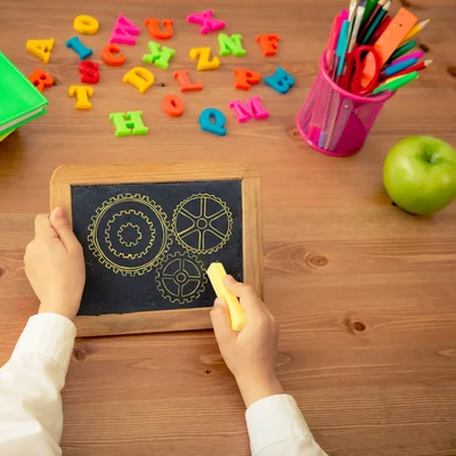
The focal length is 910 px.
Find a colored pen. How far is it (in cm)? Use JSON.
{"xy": [336, 43], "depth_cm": 87.9}
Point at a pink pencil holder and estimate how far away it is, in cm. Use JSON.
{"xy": [336, 116], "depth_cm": 91.9}
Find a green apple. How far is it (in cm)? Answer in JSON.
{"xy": [423, 174], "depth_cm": 89.1}
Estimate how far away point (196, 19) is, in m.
1.037
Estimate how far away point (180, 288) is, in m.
0.842
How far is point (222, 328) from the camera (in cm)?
81.7
